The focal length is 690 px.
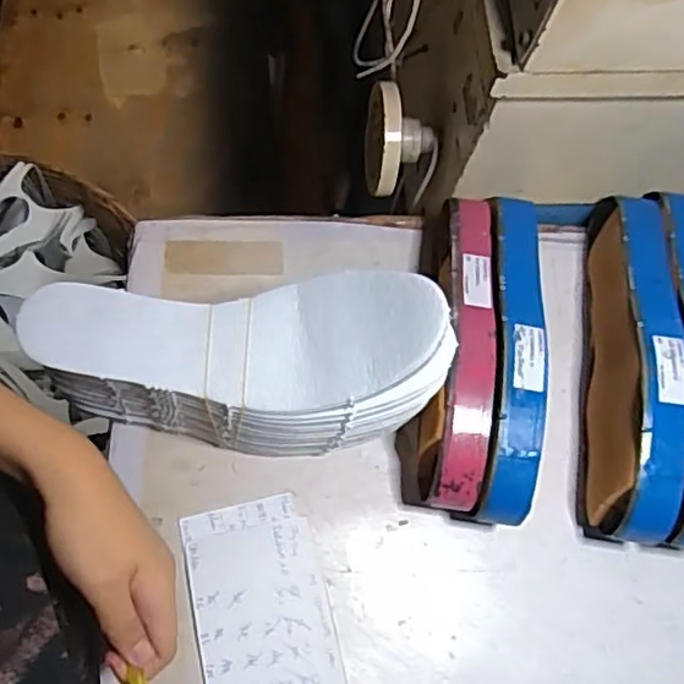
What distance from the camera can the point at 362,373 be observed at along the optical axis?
0.425m

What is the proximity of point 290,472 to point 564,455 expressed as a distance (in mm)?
221

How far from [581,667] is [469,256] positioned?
0.311 m

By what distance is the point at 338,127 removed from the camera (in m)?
1.372

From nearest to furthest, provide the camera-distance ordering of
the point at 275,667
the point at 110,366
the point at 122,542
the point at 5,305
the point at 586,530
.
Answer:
the point at 122,542
the point at 110,366
the point at 275,667
the point at 586,530
the point at 5,305

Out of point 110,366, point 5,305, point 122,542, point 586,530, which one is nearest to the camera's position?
point 122,542

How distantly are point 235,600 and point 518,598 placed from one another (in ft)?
0.687

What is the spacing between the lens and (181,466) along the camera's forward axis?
534 millimetres

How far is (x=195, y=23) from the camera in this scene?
1558mm

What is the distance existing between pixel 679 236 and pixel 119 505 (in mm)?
474

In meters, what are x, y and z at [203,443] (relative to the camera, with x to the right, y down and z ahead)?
(-0.113, 0.082, 0.544)

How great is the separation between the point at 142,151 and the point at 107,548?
4.050 ft

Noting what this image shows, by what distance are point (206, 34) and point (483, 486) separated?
4.544 ft

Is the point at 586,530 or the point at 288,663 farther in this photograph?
the point at 586,530

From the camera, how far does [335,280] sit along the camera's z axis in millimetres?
450

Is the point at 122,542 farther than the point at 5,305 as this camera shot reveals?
No

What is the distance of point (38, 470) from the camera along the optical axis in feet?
1.213

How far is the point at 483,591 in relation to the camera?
20.90 inches

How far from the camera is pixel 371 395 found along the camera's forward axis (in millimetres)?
426

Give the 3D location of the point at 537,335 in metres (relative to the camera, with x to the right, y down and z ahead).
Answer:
(0.135, -0.004, 0.517)

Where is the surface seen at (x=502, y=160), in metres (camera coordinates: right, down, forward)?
(0.123, -0.144, 0.579)

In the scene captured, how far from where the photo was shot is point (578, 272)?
644mm

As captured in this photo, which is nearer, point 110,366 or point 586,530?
point 110,366
